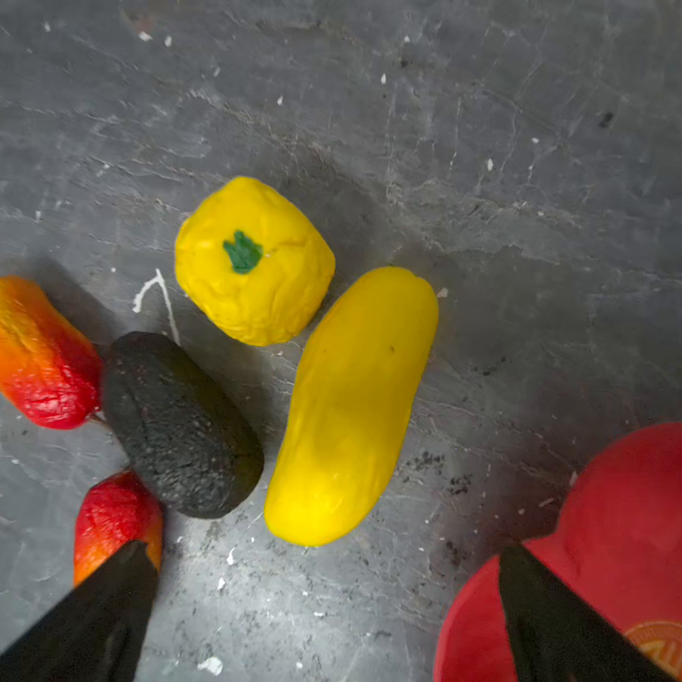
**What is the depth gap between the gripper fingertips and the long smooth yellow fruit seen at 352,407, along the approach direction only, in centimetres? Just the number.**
6.1

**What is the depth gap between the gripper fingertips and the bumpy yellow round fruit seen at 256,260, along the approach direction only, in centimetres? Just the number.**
8.1

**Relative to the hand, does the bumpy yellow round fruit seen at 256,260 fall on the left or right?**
left

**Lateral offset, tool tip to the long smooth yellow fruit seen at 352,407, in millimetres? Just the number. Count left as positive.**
-10

